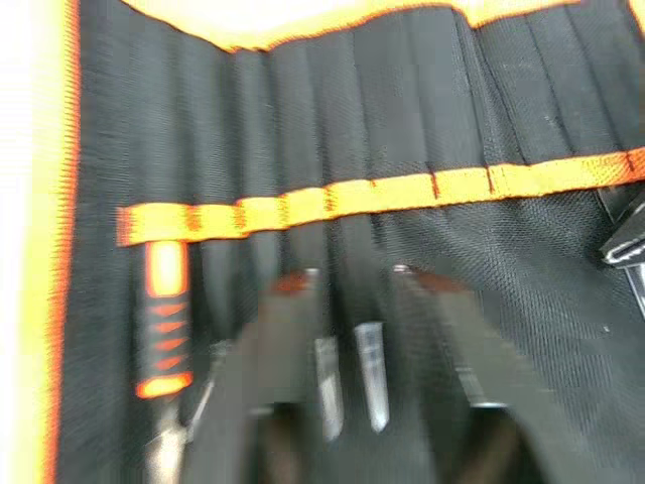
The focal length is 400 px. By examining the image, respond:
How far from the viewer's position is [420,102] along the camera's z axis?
0.433 feet

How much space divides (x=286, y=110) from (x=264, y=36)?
3.1cm

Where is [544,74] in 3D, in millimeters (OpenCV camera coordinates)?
(79, -59, 139)

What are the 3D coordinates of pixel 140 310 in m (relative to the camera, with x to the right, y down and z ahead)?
(-0.049, 0.019, 0.108)

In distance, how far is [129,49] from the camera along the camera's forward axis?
130mm

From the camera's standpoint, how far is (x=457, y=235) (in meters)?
0.119

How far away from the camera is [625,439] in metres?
0.105

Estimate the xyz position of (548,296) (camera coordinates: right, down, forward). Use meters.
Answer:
(0.066, 0.017, 0.115)

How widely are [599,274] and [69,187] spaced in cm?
15.8

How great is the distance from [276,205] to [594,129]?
0.106m

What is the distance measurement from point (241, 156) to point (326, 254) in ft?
0.140

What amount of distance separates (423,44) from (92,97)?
0.360ft

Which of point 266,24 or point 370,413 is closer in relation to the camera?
point 370,413

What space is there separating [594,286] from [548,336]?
2.2 cm

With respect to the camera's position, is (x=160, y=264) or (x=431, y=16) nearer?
(x=160, y=264)

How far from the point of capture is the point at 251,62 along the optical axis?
0.465 feet

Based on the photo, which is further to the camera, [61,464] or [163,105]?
[163,105]

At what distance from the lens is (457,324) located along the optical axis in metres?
0.071

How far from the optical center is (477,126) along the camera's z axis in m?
0.129

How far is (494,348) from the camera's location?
0.067 meters

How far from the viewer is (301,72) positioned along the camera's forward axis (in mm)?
140
